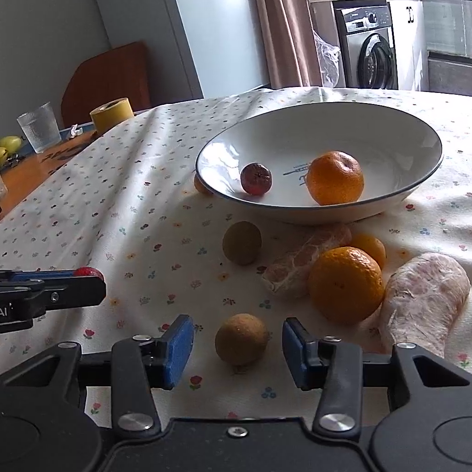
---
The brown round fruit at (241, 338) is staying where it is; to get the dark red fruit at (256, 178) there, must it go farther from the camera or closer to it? closer
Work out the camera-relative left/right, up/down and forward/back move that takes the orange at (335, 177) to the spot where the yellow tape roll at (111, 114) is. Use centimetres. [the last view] 30.1 centimetres left, 19.3 centimetres up, 35.7 centimetres forward
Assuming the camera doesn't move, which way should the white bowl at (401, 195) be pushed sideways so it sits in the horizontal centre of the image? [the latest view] left
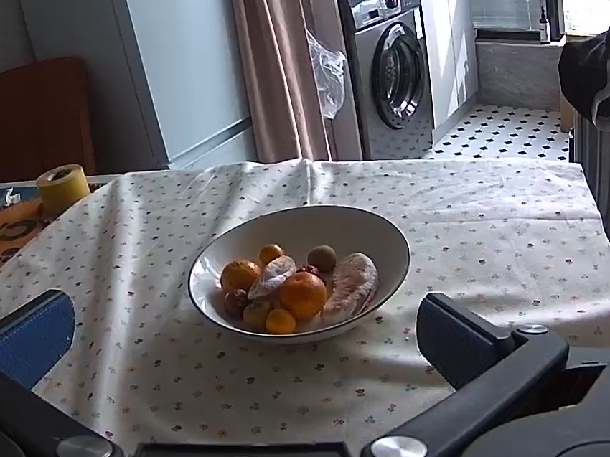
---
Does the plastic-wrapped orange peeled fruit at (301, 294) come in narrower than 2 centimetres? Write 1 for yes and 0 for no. 0
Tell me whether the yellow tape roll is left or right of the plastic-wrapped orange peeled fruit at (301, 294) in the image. left
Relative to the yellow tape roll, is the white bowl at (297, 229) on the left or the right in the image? right
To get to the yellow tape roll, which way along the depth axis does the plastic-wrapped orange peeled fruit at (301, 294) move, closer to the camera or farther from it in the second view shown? farther
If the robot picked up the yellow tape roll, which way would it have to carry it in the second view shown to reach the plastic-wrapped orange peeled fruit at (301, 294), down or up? down
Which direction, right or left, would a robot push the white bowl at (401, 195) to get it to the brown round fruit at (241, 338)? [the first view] left
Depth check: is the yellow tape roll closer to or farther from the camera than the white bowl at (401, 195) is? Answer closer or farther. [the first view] farther
